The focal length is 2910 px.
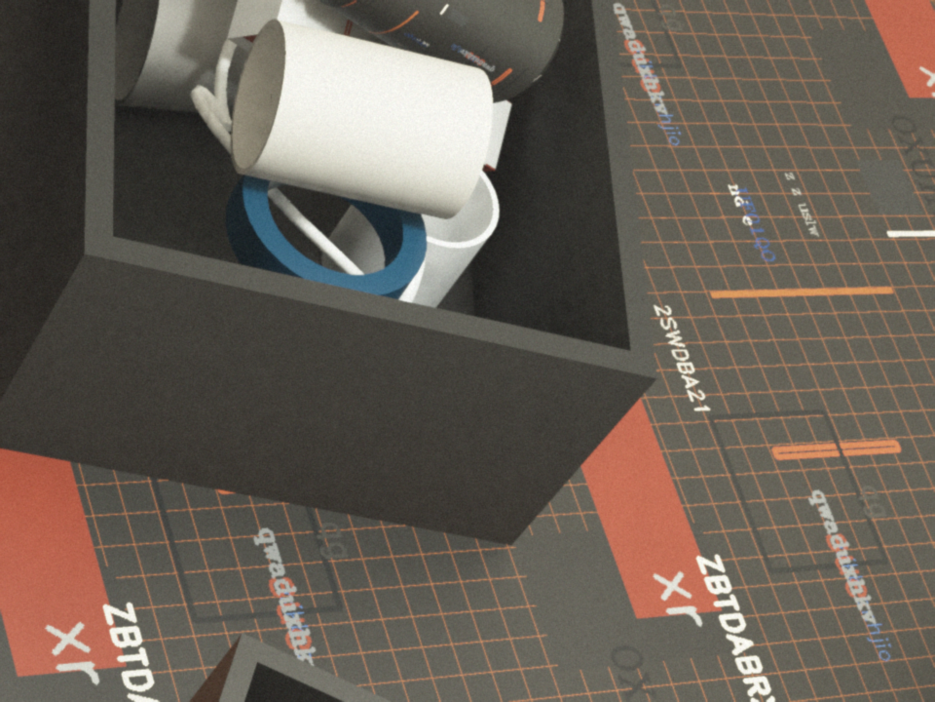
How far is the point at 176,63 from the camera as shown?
5.178 feet

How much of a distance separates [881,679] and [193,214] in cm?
46.6

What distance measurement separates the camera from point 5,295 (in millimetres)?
1472

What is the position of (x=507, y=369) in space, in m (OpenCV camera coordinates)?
(0.020, 0.009, 1.441)

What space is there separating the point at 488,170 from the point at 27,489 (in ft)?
1.091

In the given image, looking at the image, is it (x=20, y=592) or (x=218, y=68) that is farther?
(x=218, y=68)

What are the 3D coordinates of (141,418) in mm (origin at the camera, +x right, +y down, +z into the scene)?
(-163, 34, 1458)

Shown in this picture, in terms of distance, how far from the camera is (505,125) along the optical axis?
5.363 feet

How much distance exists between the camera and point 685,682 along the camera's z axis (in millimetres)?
1579

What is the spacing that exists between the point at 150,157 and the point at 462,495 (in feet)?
0.873

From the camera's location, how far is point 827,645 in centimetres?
163.8

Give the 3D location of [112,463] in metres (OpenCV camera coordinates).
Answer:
(-0.182, 0.058, 1.490)

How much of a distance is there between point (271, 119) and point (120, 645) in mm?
281

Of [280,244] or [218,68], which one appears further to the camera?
[218,68]

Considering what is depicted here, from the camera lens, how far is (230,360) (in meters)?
1.420

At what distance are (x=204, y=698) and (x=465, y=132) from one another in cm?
31.7

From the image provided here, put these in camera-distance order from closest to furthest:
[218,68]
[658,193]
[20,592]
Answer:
[20,592], [218,68], [658,193]

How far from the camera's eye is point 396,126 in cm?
144.4

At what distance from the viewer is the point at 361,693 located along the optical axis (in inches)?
52.60

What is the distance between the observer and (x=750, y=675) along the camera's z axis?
160.2 centimetres

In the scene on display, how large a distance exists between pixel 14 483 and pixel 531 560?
29.1 centimetres

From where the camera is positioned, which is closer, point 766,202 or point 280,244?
point 280,244

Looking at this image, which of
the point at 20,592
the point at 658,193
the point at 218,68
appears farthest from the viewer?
the point at 658,193
